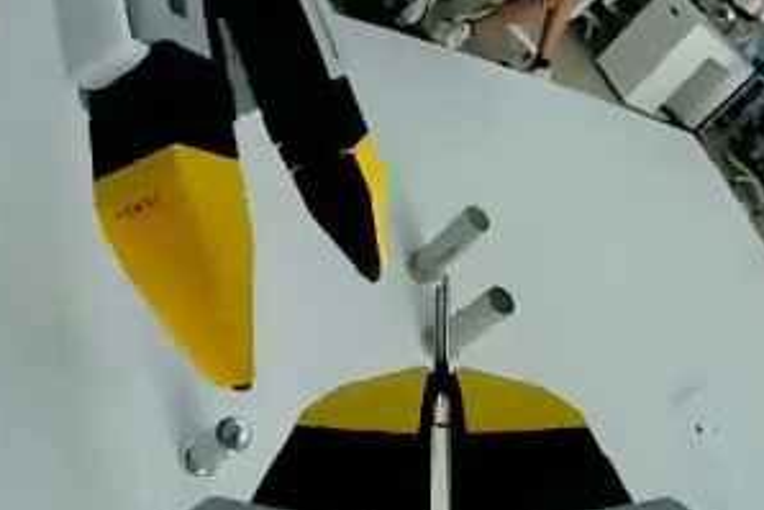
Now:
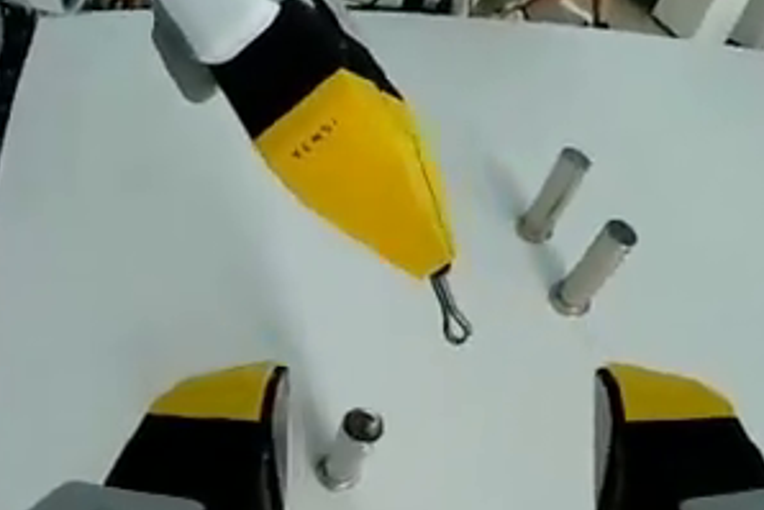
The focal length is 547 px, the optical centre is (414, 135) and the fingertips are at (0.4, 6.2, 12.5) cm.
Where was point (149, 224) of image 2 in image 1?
[69, 186]
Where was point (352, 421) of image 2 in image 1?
[225, 428]
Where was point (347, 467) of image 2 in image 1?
[209, 459]
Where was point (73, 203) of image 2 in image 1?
[1, 147]
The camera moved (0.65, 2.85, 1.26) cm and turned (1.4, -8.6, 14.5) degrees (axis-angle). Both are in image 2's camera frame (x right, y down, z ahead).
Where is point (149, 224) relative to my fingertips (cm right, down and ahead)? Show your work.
Same point in image 1: (69, 186)
Lens distortion: too large to triangulate
Estimated depth: about 27.0 cm
Right of the camera: about -14.4 cm
Down from the camera: about 4.8 cm
Offset = (right, down, depth) - fingertips = (-14.4, 4.8, 27.0) - (0.4, 6.2, 12.5) = (-14.8, -1.4, 14.5) cm
Between the fingers? no
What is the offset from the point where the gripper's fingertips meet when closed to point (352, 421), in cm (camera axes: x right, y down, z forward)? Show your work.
Same point in image 1: (225, 428)
Lens distortion: too large to triangulate
Estimated depth: about 16.0 cm
Right of the camera: about -2.0 cm
Down from the camera: about 9.3 cm
Offset = (right, down, depth) - fingertips = (-2.0, 9.3, 16.0) - (0.4, 6.2, 12.5) = (-2.4, 3.1, 3.5) cm
Between the fingers? no
